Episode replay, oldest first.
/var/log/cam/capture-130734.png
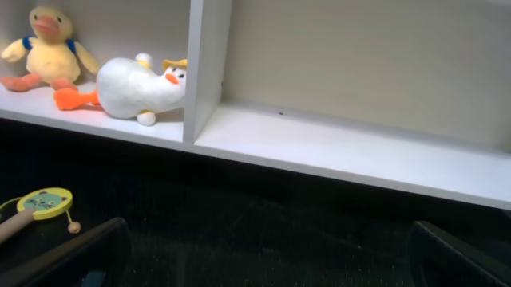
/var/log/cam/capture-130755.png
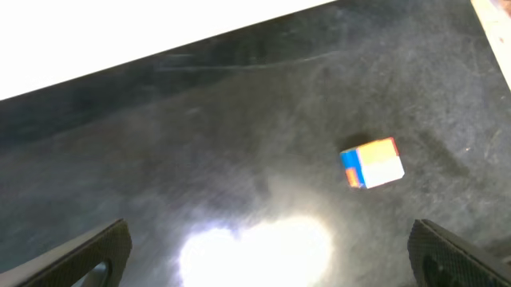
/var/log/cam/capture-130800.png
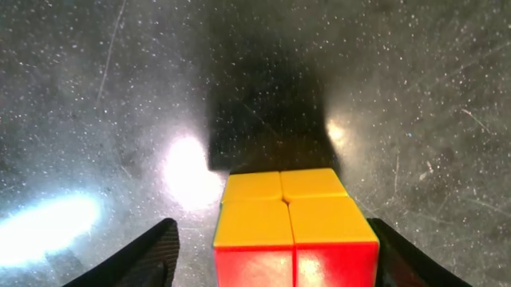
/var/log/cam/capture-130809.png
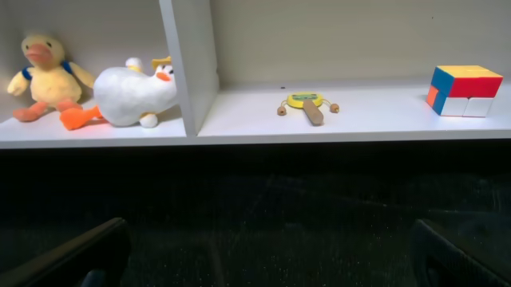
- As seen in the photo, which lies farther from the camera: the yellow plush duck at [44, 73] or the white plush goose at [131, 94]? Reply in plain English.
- I think the yellow plush duck.
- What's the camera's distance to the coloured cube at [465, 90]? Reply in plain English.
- 12.1 inches or so.
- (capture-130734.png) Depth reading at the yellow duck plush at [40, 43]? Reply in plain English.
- Roughly 14.7 inches.
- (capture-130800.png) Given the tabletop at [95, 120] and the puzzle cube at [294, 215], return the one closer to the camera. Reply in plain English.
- The puzzle cube.
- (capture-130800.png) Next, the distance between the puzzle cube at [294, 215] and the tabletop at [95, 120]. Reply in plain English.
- About 3.9 inches apart.
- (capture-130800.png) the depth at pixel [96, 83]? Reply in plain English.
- I'd estimate 4.6 inches.
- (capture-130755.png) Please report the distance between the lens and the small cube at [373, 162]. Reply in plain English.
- Roughly 13.2 inches.
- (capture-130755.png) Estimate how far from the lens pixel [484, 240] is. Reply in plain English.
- About 14.8 inches from the camera.
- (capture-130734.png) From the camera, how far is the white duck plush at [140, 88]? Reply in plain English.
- Around 12.3 inches.
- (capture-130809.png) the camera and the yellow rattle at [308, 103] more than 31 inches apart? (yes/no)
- no
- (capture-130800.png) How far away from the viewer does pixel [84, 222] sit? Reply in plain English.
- About 5.5 inches from the camera.
